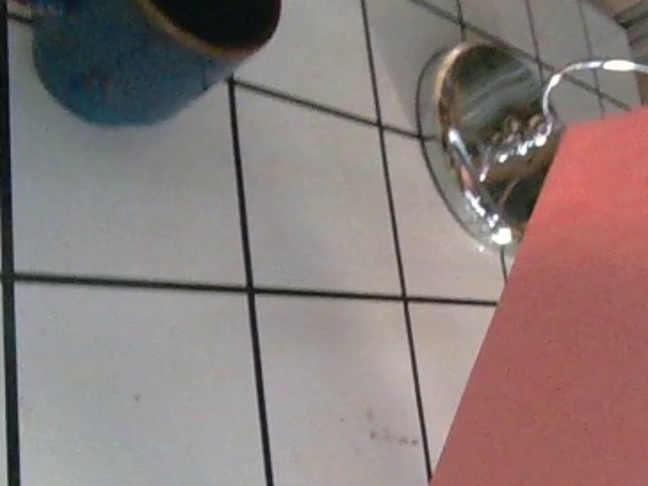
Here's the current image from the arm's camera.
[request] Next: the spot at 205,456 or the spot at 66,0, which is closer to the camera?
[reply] From the camera's viewpoint, the closer of the spot at 205,456 and the spot at 66,0 is the spot at 66,0.
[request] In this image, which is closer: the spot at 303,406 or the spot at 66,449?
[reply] Comparing the spot at 303,406 and the spot at 66,449, the smaller distance from the camera belongs to the spot at 66,449.
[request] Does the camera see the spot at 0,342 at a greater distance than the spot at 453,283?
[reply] no
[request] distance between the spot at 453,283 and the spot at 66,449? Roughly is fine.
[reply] The distance of the spot at 453,283 from the spot at 66,449 is about 237 millimeters.
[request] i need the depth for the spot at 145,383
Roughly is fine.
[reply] The picture puts the spot at 145,383 at a depth of 265 millimeters.
